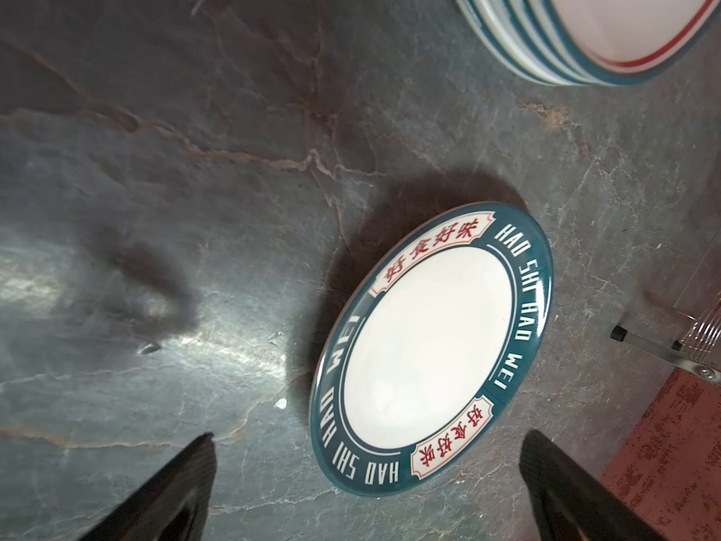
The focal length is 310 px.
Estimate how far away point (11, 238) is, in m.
0.086
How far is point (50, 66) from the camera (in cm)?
7.9
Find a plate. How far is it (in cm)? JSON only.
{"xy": [431, 347], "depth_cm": 18.5}
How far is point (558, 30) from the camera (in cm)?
9.5
